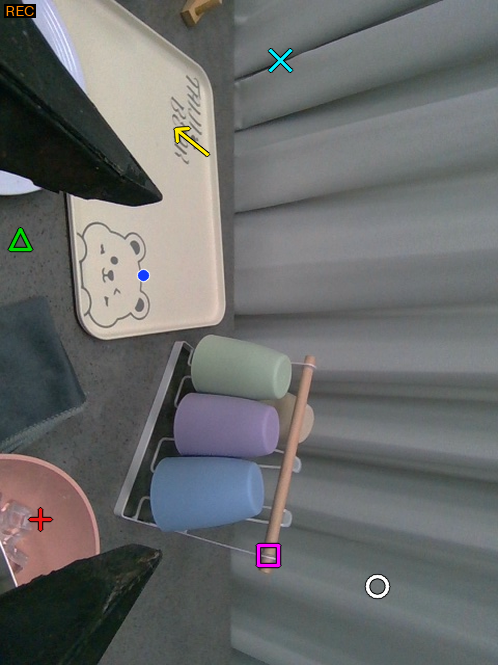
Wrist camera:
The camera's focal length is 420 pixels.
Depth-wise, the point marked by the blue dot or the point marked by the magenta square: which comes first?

Between the point marked by the blue dot and the point marked by the magenta square, the one more in the foreground is the point marked by the magenta square.

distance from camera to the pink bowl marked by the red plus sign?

The depth at the pink bowl marked by the red plus sign is 13.2 inches.

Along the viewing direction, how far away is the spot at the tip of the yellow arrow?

Along the camera's viewing axis, the spot at the tip of the yellow arrow is 22.5 inches out.

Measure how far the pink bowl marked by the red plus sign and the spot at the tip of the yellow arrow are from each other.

Straight-line distance, the pink bowl marked by the red plus sign to the spot at the tip of the yellow arrow: 19.7 inches.

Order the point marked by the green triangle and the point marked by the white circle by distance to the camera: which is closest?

Between the point marked by the green triangle and the point marked by the white circle, the one closer to the camera is the point marked by the green triangle.

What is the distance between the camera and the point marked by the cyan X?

Measured from the camera, the point marked by the cyan X is 26.1 inches away.

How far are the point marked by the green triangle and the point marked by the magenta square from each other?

The distance from the point marked by the green triangle to the point marked by the magenta square is 15.3 inches.

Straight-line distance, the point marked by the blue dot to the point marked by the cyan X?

The 3D distance between the point marked by the blue dot and the point marked by the cyan X comes to 17.4 inches.

